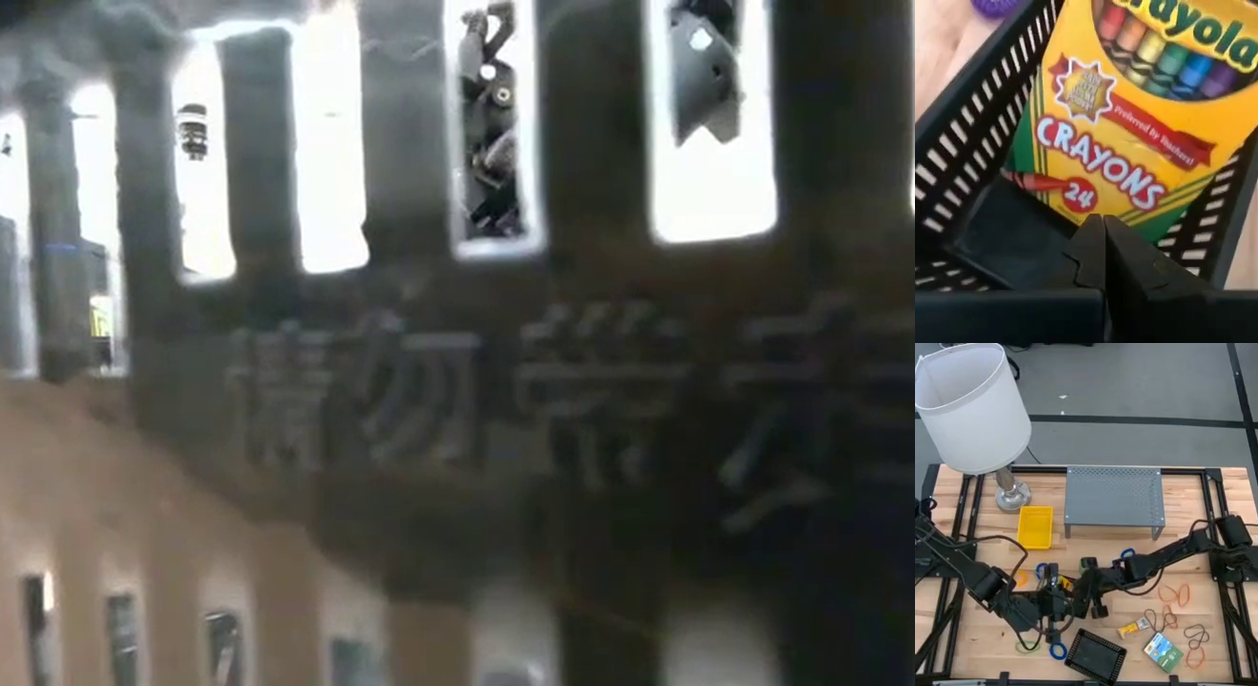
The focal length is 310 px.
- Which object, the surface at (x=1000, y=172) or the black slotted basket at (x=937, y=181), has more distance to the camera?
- The surface at (x=1000, y=172)
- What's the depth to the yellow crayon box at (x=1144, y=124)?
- 109 mm
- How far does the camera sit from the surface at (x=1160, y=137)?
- 109 mm
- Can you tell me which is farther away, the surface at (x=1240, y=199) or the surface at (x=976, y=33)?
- The surface at (x=976, y=33)
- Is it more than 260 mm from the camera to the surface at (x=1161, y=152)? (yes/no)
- No
